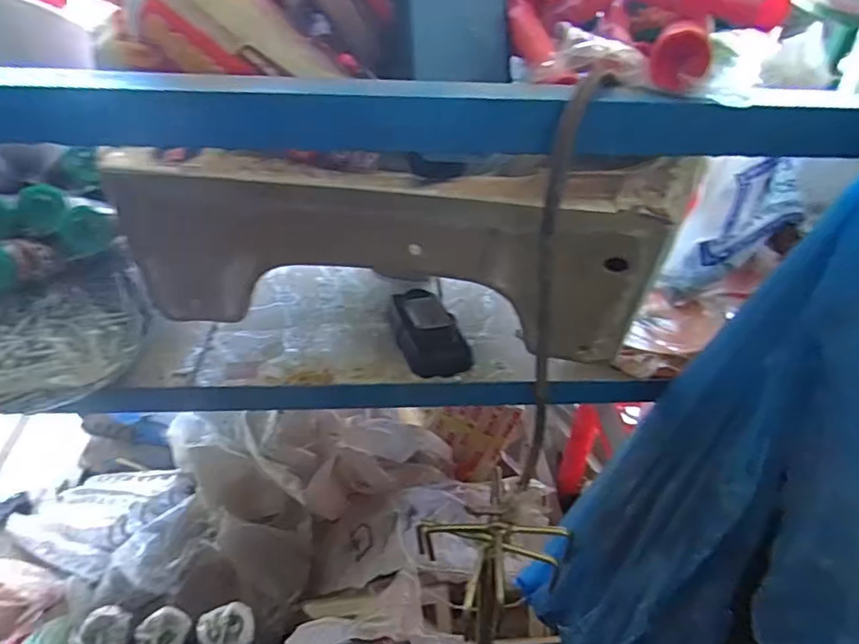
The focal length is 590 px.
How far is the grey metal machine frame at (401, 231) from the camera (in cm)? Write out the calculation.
Edge pixels: (108, 202), (687, 213)
Real span: about 38.4 cm
Span in the image = sqrt((687 - 108)^2 + (213 - 202)^2) = 579 px
Distance = focal length * real span / span in the image = 590 * 38.4 / 579 = 39.1 cm
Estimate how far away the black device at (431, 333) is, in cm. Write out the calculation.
Edge pixels: (405, 291), (449, 377)
Real span: about 7.9 cm
Span in the image = sqrt((449 - 405)^2 + (377 - 291)^2) = 97 px
Distance = focal length * real span / span in the image = 590 * 7.9 / 97 = 48.1 cm
